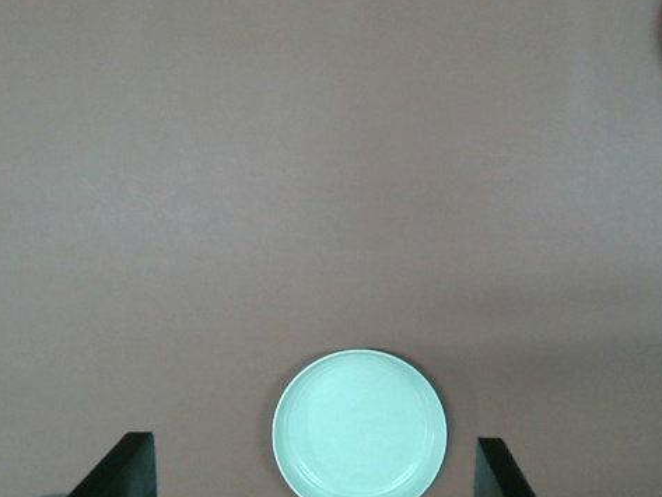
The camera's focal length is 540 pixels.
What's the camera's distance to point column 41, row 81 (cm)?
roughly 63.9 cm
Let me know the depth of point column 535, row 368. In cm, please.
roughly 63.2 cm
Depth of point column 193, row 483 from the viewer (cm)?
roughly 64.3 cm
